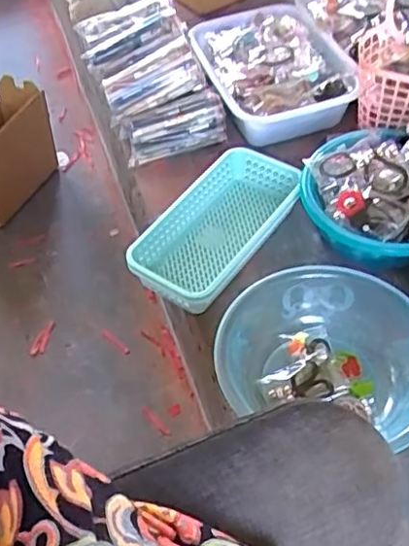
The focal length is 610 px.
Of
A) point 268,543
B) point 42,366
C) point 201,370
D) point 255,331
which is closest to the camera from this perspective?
point 268,543

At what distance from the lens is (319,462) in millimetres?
387

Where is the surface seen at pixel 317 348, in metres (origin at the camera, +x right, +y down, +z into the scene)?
(0.134, 0.091, 0.730)

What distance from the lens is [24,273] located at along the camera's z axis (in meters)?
1.06

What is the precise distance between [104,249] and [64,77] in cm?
51.9

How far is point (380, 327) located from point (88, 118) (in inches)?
31.88

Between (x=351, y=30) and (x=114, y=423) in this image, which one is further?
(x=351, y=30)

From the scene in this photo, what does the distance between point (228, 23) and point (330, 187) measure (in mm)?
415

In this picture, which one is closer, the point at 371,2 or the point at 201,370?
the point at 201,370

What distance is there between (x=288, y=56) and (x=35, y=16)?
2.759 ft

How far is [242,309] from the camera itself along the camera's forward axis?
2.364 ft

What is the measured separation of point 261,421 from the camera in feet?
1.38

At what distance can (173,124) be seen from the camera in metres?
0.95

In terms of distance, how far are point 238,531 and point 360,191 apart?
0.52m

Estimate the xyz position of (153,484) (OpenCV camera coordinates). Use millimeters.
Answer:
(-33, 140, 392)

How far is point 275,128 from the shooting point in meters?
0.94

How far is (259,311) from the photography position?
2.408 ft

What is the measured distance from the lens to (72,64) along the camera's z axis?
138.1 centimetres

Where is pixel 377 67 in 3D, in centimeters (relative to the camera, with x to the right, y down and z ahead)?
(24.1, -28.7, 89.5)

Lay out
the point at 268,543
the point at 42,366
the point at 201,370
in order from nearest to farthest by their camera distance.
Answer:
the point at 268,543
the point at 201,370
the point at 42,366

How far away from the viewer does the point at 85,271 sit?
106.2cm

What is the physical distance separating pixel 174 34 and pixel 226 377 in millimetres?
572
